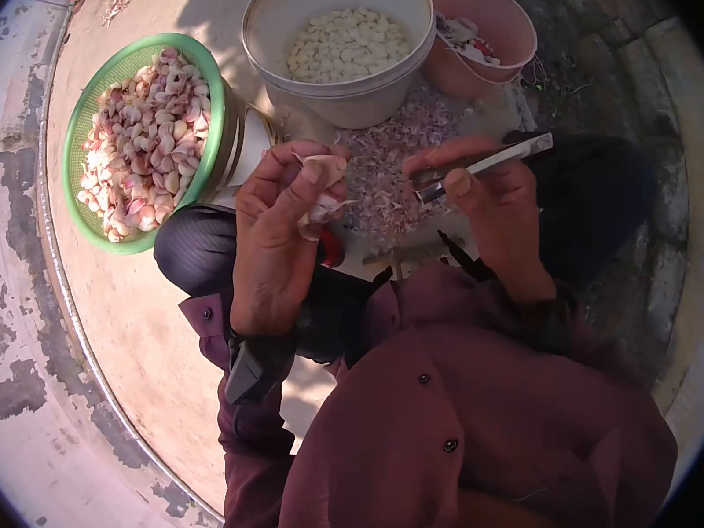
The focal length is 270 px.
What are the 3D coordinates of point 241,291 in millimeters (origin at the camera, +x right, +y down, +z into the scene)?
(-83, 21, 192)

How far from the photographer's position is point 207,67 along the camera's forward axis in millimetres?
265

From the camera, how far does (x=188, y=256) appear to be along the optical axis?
25.2 cm

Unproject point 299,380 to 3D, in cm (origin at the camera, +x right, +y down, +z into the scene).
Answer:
(-17.3, 39.8, 85.1)

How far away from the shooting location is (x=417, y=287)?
35.0cm

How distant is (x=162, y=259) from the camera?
255 mm

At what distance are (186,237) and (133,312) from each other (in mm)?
1075

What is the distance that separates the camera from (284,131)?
2.128 ft

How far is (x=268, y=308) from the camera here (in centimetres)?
20.1

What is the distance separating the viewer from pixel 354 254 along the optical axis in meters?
0.72

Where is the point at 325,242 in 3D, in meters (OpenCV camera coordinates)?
(-0.062, -0.050, 0.636)

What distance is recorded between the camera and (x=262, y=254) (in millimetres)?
173

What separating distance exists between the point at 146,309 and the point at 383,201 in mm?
1044

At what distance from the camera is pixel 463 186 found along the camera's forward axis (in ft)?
0.49
